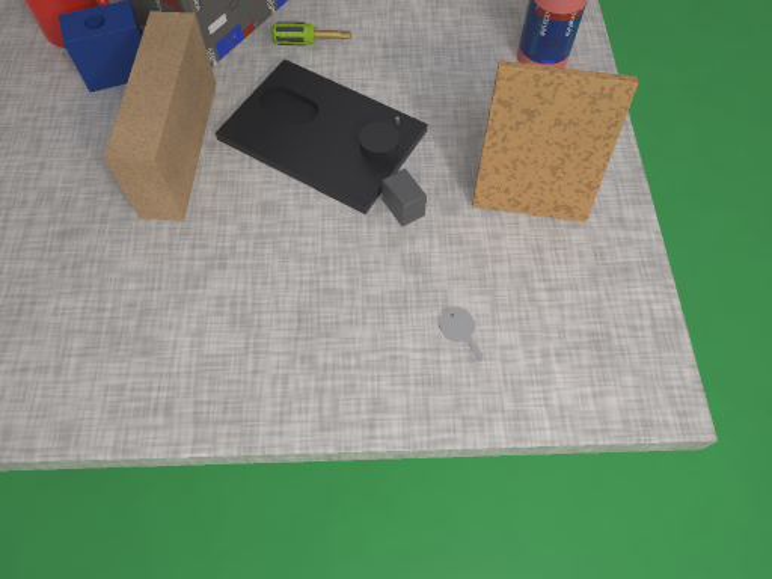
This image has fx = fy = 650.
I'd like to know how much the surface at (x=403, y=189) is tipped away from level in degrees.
1
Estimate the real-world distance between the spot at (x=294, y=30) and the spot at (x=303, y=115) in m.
0.10
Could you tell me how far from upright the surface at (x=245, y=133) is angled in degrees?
90
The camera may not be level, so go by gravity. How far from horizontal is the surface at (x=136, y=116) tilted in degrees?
0
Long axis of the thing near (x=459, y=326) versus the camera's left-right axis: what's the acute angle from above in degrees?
59
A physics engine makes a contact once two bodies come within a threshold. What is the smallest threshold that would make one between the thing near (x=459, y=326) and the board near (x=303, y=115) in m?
0.12
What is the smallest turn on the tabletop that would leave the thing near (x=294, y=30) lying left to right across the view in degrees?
2
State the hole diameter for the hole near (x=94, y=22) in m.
0.02
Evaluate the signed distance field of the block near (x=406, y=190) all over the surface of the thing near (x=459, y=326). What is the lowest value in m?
0.09
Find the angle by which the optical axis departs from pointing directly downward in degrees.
28
